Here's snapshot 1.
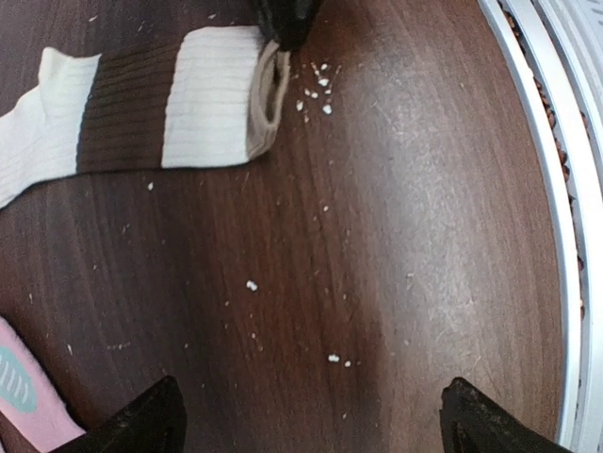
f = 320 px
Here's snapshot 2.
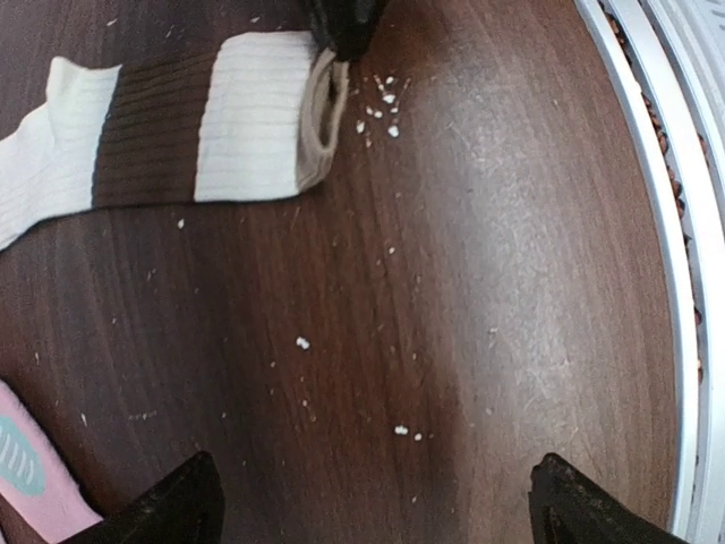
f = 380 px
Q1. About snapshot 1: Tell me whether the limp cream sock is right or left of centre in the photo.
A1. Left.

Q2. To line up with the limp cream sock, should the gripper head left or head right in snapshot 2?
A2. Left.

